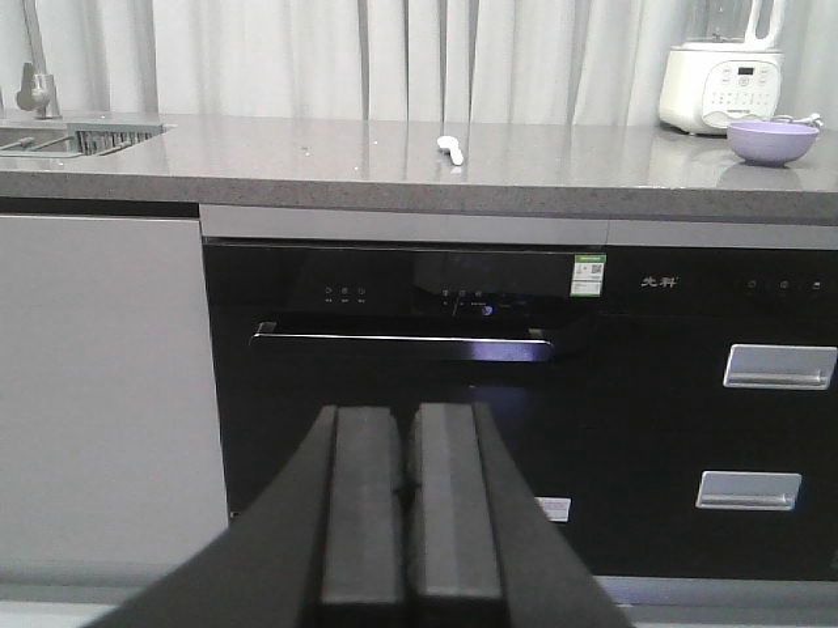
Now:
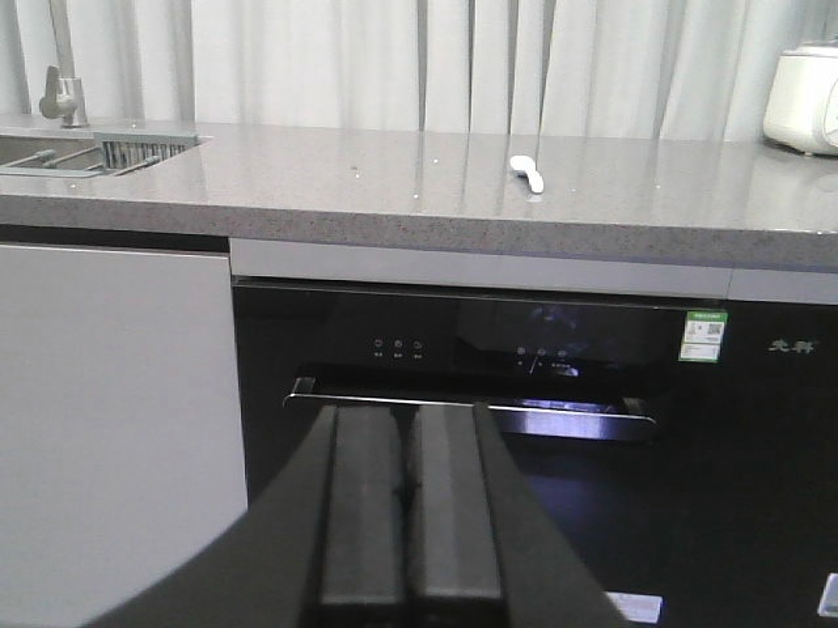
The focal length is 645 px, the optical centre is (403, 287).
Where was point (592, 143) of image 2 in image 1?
[515, 128]
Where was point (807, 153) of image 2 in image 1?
[691, 133]
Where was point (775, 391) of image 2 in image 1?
[649, 320]
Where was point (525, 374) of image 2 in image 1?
[452, 313]
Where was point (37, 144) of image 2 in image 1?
[14, 134]
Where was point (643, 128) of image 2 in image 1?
[558, 115]
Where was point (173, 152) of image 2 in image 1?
[141, 139]
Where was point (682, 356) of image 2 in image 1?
[573, 292]
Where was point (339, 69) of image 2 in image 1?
[290, 66]
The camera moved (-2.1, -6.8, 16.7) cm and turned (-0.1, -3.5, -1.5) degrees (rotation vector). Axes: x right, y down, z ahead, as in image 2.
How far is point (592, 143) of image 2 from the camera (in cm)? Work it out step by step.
Same point in image 1: (515, 128)
Lens distortion: small
Corrected for the turn = (515, 128) rotated by (0.1, 3.5, 1.5) degrees = (560, 128)
Shift in x = 560 - 592 = -32 px
Pixels from centre = 560 - 403 = 157 px
Depth = (focal length * move right - pixels from centre * move ahead) / shift = (645 * (-2.1) - 157 * 16.7) / (-32) = (-1354.5 - 2621.9) / (-32) = -3976.4 / (-32) = 124.3 cm
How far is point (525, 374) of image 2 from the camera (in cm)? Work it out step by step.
Same point in image 1: (452, 313)
Lens distortion: small
Corrected for the turn = (452, 313) rotated by (0.1, 3.5, 1.5) degrees = (491, 314)
Shift in y = 314 - 374 = -60 px
Pixels from centre = 314 - 287 = 27 px
Depth = (focal length * move down - pixels from centre * move ahead) / shift = (645 * (-6.8) - 27 * 16.7) / (-60) = (-4386 - 450.9) / (-60) = -4836.9 / (-60) = 80.6 cm
